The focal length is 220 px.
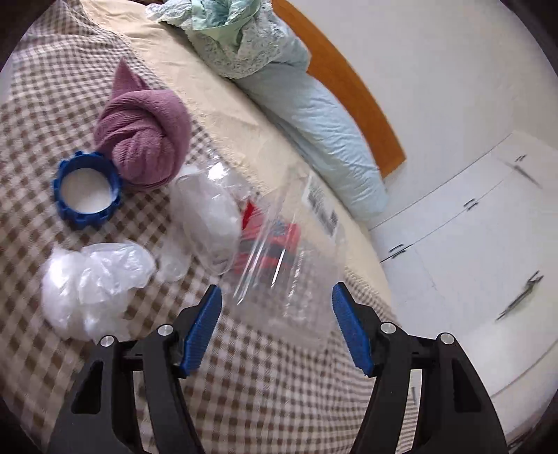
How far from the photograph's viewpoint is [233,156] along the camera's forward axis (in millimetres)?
307

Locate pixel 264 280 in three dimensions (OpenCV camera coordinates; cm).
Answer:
(-0.8, 2.9, 12.7)

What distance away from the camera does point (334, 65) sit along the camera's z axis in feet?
3.523

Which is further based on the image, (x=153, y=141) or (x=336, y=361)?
(x=336, y=361)

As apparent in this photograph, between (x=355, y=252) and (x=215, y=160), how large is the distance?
542mm

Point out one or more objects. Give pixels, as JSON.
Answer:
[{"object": "crumpled white wad", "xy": [93, 279]}, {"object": "clear plastic container", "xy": [293, 265]}]

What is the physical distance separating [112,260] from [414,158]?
192.9 cm

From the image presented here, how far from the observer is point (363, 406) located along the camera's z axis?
0.219m

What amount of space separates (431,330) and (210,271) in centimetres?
131.3

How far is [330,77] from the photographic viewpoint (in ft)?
3.645

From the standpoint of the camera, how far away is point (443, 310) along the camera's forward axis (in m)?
0.925

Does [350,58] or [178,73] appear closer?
[178,73]

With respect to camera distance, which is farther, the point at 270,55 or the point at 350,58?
the point at 350,58

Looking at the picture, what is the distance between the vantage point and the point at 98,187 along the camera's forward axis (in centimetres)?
10.9

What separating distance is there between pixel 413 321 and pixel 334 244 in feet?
4.178

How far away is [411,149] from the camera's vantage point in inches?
55.56

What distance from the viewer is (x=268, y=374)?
14.8cm

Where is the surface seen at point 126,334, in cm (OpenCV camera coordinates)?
(-8.3, 5.7, 8.6)
